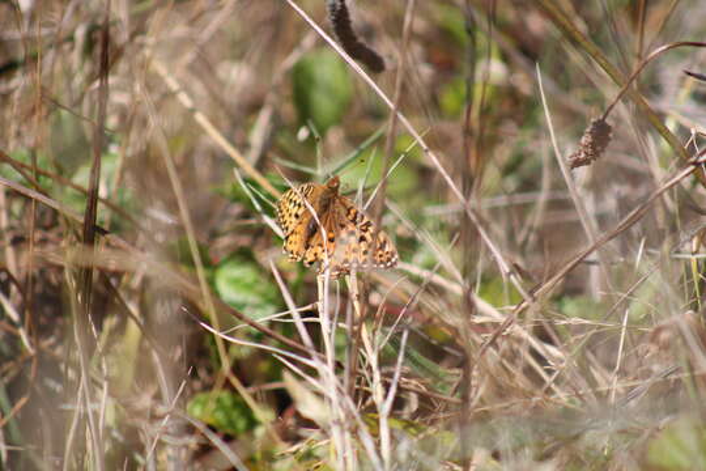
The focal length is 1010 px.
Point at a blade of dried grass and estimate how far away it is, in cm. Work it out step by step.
Pixel: (599, 242)
Opposite edges: (481, 347), (704, 153)
Size in pixels = sqrt((704 - 481)^2 + (347 - 153)^2) = 296 px
Real size ≈ 9.7 cm
Depth = focal length * real size / size in pixels = 1010 * 9.7 / 296 = 33.1 cm
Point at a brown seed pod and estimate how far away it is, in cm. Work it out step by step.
Pixel: (591, 144)
Opposite edges: (574, 168), (605, 122)
Size in pixels = sqrt((605 - 574)^2 + (168 - 122)^2) = 55 px
Real size ≈ 1.9 cm
Depth = focal length * real size / size in pixels = 1010 * 1.9 / 55 = 34.9 cm
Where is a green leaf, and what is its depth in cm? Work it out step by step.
Pixel: (322, 88)
Opposite edges: (319, 50), (324, 132)
Size in pixels = sqrt((324 - 319)^2 + (132 - 50)^2) = 82 px
Real size ≈ 4.5 cm
Depth = focal length * real size / size in pixels = 1010 * 4.5 / 82 = 55.4 cm
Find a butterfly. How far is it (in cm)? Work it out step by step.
Pixel: (335, 232)
Opposite edges: (279, 200), (394, 266)
Size in pixels = sqrt((394 - 279)^2 + (266 - 200)^2) = 133 px
Real size ≈ 5.2 cm
Depth = focal length * real size / size in pixels = 1010 * 5.2 / 133 = 39.5 cm
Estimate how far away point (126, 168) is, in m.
0.446
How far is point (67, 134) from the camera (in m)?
0.450
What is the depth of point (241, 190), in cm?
42.6
